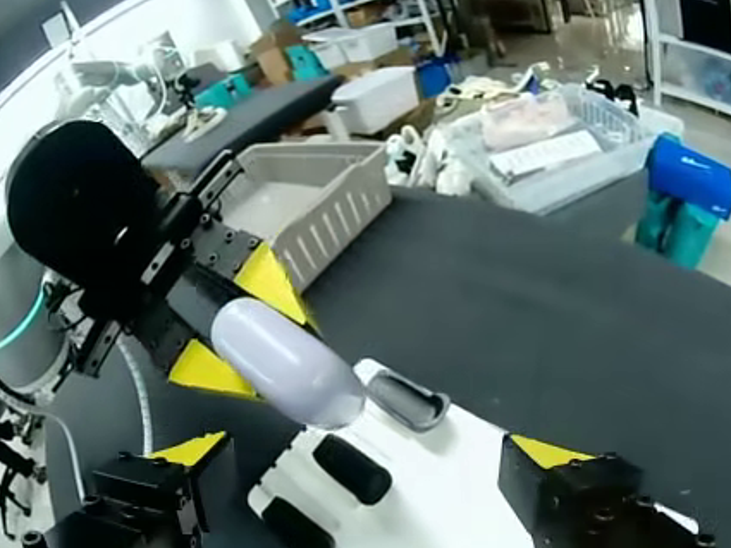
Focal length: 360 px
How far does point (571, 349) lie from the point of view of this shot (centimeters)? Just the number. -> 24.5
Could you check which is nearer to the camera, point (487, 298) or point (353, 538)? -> point (353, 538)
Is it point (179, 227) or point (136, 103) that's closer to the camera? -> point (179, 227)
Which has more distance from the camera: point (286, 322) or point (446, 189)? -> point (446, 189)
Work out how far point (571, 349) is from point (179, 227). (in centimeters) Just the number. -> 27.6
